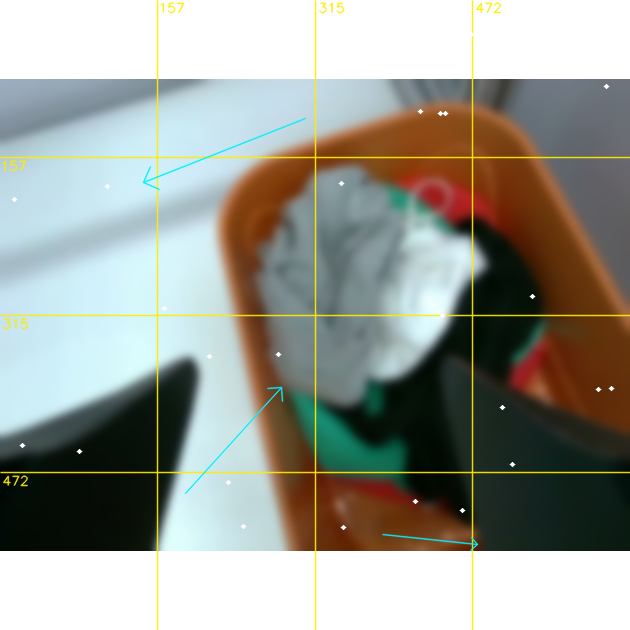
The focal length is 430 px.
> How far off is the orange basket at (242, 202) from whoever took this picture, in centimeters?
39.2 cm.
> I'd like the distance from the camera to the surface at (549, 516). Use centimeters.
7.9 cm.
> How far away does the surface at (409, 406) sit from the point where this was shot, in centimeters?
33.0 cm.
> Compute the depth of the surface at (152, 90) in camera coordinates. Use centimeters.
66.7 cm.
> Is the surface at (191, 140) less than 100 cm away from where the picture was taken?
Yes.
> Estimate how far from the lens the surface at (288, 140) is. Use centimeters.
59.4 cm.
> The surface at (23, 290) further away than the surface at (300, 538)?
Yes.
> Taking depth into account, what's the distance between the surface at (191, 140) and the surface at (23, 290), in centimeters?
31.4 cm.
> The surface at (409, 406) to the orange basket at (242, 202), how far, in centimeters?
23.3 cm.
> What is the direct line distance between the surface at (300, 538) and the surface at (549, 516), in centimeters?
24.7 cm.
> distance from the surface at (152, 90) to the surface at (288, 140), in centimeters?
25.5 cm.
